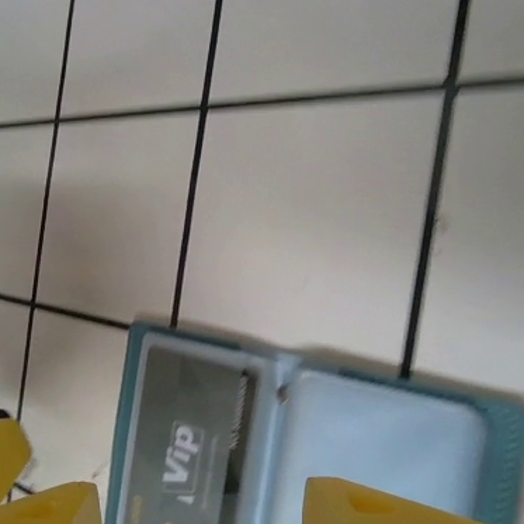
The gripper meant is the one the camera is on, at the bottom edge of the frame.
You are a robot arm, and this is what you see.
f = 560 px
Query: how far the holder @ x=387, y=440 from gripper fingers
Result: The gap is 0.102 m.
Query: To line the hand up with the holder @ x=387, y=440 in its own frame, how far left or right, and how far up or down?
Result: It's 0.060 m right and 0.044 m down in the gripper's frame.
